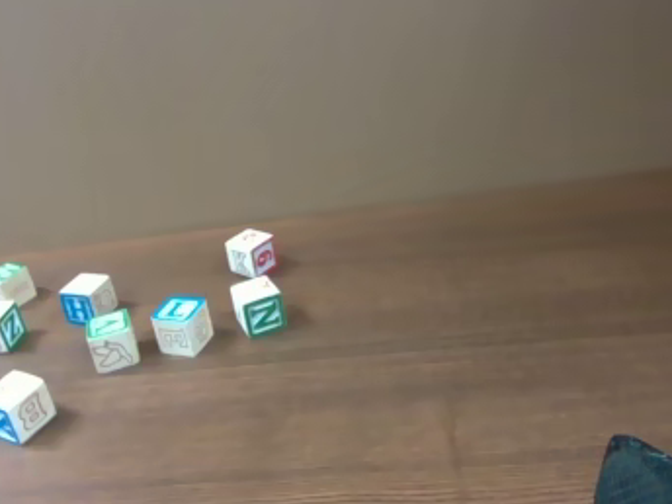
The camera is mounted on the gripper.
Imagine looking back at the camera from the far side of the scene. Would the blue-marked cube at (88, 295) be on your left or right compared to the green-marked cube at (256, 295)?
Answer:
Right
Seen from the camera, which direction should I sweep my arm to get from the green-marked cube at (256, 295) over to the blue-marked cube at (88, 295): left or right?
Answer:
Left
